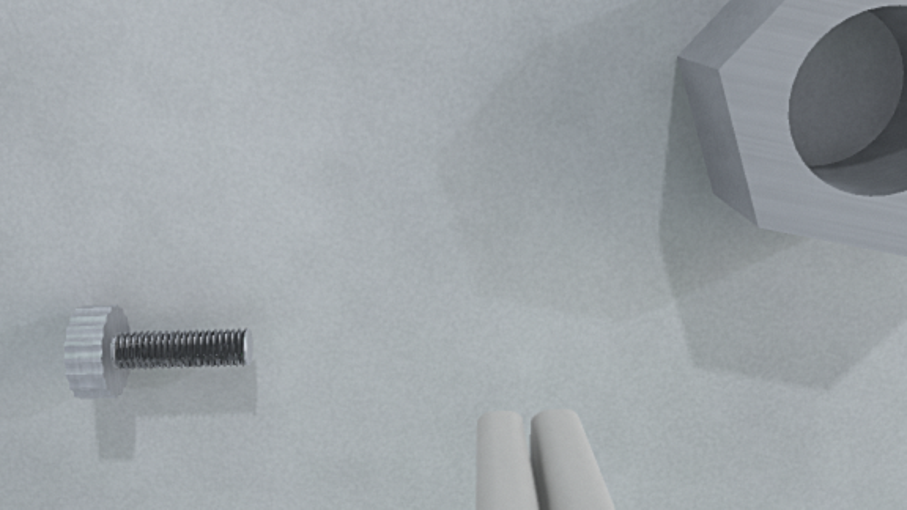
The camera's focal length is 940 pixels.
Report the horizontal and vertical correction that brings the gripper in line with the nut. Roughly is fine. Right by 3cm; up by 2cm.
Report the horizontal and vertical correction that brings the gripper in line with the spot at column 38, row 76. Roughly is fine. Left by 7cm; up by 2cm.
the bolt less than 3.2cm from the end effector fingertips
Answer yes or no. No.
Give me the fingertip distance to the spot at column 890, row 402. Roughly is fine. Roughly 9cm.
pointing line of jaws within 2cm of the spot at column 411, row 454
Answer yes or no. No.
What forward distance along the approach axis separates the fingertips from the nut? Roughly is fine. Roughly 4cm.
